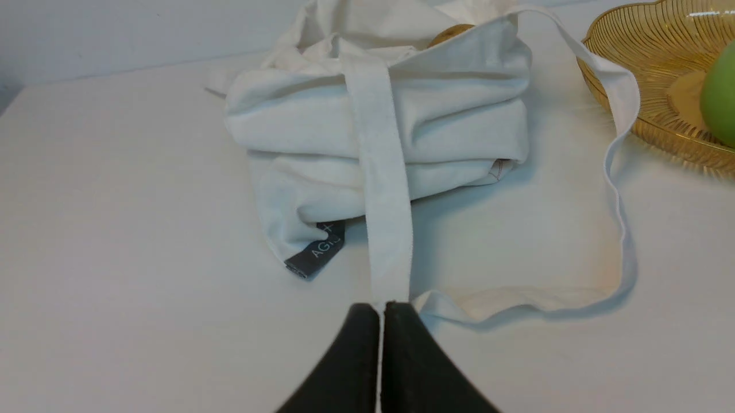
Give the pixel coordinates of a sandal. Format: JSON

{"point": null}

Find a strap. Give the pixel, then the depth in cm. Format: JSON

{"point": [382, 172], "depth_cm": 27.7}

